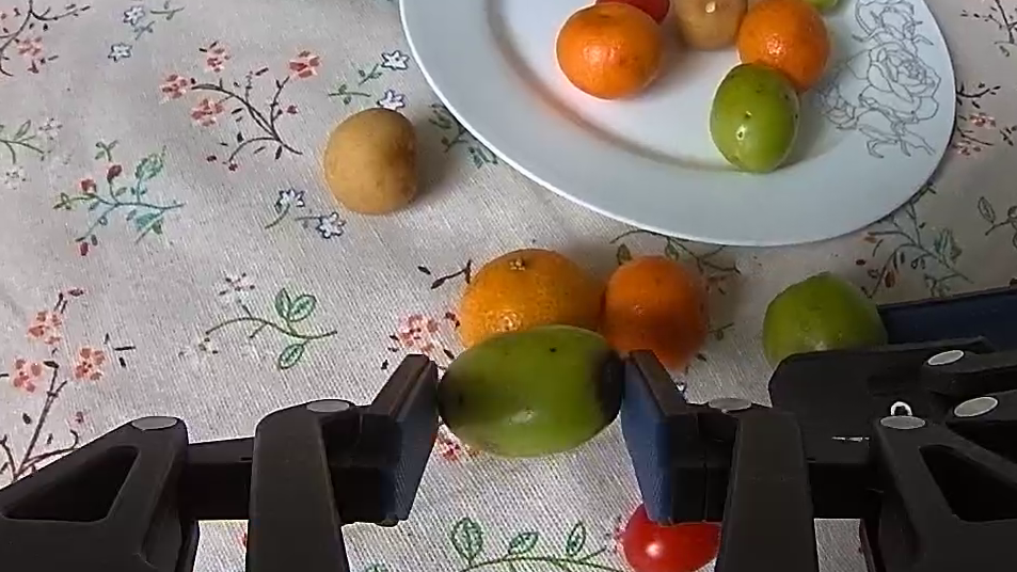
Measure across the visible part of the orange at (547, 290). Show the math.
True size ≈ 3.4 cm
Edges: (458, 303), (596, 283)
Apparent size = √((596 − 458)² + (303 − 283)²) = 139 px
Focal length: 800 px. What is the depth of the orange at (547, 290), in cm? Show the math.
Depth = focal length × true size / apparent size = 800 × 3.4 / 139 = 19.6 cm
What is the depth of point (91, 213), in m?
0.214
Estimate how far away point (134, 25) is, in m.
0.262
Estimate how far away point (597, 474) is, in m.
0.184
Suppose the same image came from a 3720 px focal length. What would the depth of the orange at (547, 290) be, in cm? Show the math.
Depth = focal length × true size / apparent size = 3720 × 3.4 / 139 = 91.0 cm
